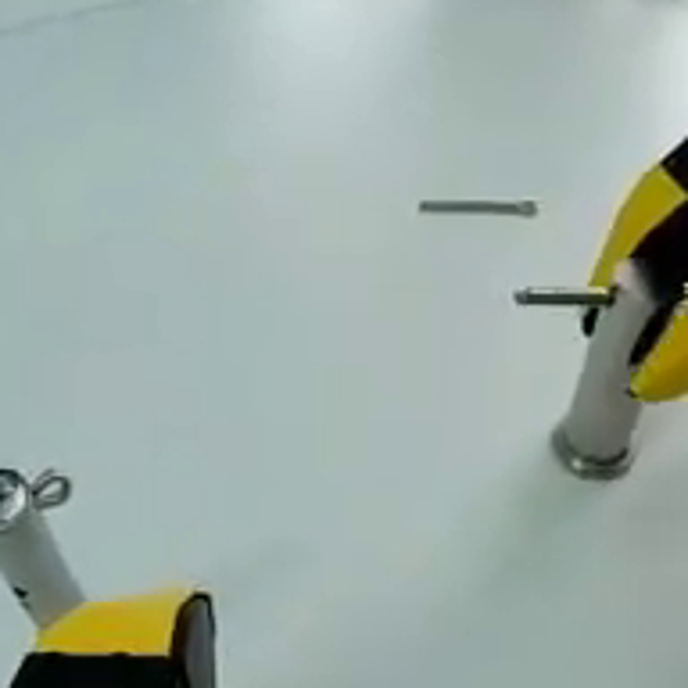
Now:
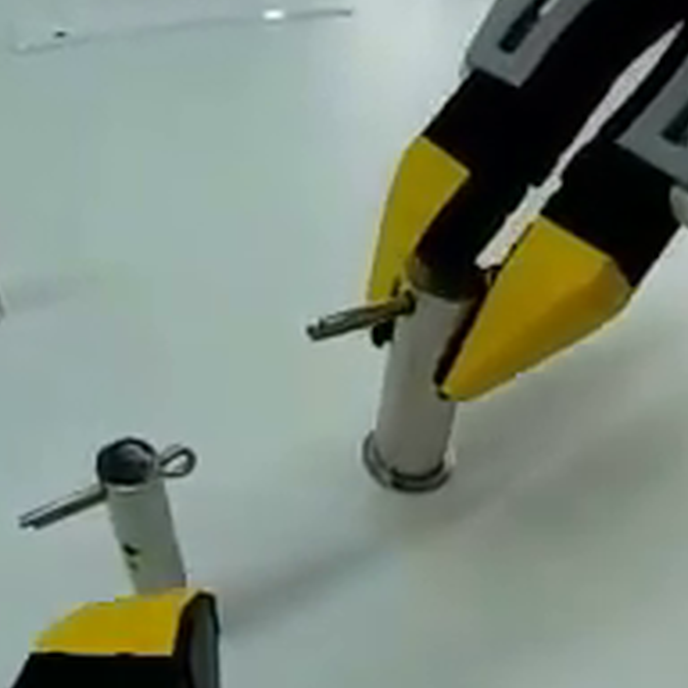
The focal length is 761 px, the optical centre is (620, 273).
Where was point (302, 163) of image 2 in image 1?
[199, 139]
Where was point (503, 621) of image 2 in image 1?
[437, 621]
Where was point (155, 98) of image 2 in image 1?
[48, 89]
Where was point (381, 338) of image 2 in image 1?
moved
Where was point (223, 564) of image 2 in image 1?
[135, 587]
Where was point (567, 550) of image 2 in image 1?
[501, 533]
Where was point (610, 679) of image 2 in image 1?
[560, 673]
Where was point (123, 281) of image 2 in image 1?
[17, 287]
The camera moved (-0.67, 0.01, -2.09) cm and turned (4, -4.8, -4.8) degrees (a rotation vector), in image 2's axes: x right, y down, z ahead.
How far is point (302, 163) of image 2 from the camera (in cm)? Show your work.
Match in image 1: (199, 139)
Lens distortion: too large to triangulate
Depth ≈ 35.2 cm
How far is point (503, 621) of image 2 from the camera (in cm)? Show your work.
Match in image 1: (437, 621)
Lens distortion: too large to triangulate
Depth ≈ 18.4 cm
